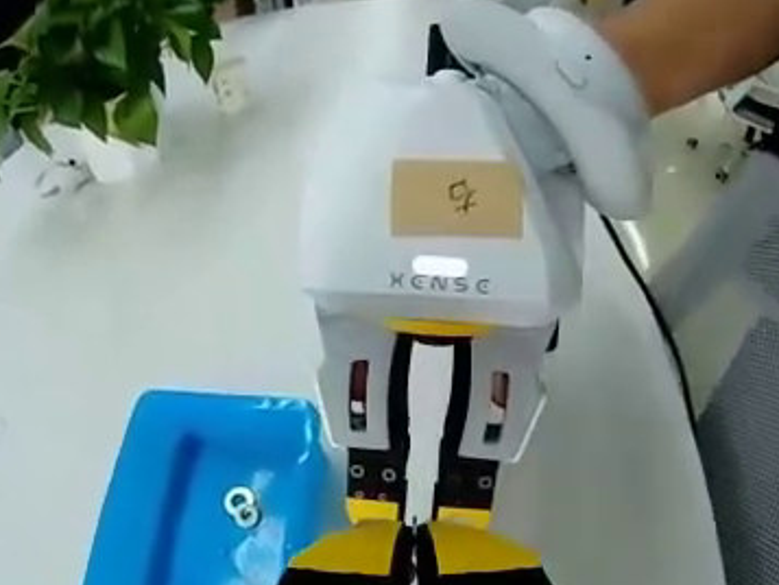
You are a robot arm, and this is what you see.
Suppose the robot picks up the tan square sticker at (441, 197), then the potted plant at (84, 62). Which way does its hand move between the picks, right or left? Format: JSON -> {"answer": "left"}
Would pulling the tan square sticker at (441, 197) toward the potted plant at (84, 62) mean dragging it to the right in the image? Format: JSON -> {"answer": "no"}
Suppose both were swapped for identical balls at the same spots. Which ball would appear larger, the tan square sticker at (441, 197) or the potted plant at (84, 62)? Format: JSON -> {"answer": "the tan square sticker"}
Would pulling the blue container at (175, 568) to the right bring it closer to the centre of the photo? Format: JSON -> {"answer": "yes"}
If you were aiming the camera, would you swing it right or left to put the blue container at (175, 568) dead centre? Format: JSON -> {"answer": "left"}
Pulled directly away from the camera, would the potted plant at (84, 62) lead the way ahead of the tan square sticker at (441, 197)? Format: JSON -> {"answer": "yes"}
